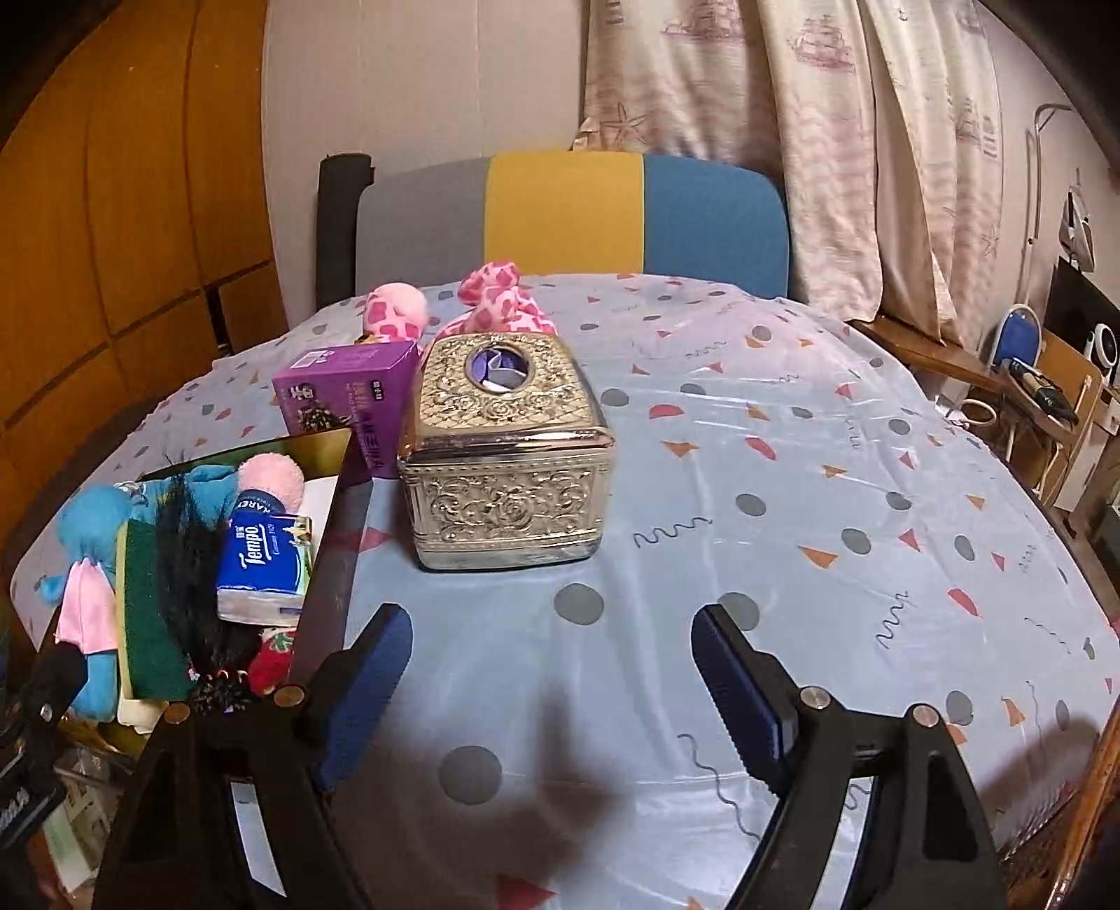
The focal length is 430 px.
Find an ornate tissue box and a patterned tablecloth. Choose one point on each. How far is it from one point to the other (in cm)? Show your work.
Ornate tissue box: at (504, 455), depth ≈ 22.1 cm
Patterned tablecloth: at (770, 490), depth ≈ 34.7 cm
Difference in the image plane ≈ 21.9 cm
Depth difference = 34.7 - 22.1 = 12.6 cm
Distance = √(difference in the image plane² + depth difference²) = √(21.9² + 12.6²) = 25.3 cm
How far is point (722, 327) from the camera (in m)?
0.583
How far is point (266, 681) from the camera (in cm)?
16.9
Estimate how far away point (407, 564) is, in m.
0.279
